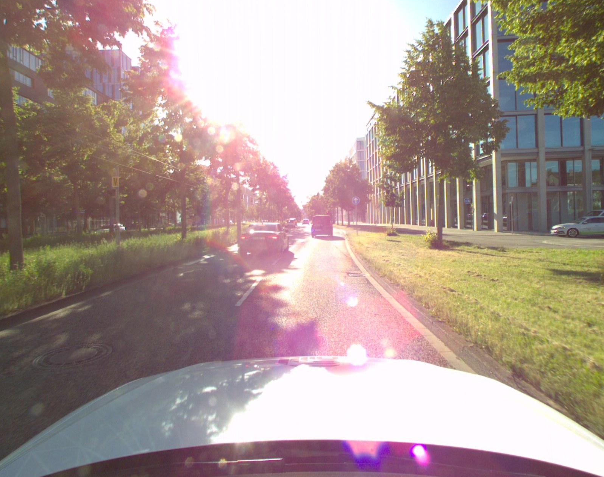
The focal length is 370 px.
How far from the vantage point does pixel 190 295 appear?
293 inches

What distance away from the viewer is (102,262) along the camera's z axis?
869cm

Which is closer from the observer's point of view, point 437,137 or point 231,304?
point 231,304

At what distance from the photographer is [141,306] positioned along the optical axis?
6.57 metres

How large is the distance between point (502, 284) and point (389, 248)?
379 inches

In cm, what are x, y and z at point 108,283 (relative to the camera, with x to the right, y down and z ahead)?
(-423, 95, 811)

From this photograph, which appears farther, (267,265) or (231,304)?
(267,265)

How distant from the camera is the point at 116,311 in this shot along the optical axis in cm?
621

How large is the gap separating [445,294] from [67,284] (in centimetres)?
698

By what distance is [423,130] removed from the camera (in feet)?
51.2

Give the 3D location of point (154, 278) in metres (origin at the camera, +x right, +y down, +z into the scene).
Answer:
(-3.80, 1.02, 9.56)

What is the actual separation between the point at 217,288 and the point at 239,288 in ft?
1.64

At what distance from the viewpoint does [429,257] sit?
12.1 meters

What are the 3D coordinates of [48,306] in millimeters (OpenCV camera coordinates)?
(-4256, 1119, 6264)

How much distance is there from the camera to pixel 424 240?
20578 mm

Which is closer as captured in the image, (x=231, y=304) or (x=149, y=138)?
(x=231, y=304)

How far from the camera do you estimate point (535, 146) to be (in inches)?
1286

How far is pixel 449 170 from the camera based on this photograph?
51.1ft

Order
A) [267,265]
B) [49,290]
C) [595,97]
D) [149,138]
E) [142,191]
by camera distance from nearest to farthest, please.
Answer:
[595,97] → [49,290] → [267,265] → [149,138] → [142,191]

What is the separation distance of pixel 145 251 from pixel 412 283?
28.8 feet

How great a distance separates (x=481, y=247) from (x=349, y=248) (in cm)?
591

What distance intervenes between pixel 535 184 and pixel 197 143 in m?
33.1

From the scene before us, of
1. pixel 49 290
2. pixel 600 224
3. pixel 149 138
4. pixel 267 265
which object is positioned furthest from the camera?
pixel 600 224
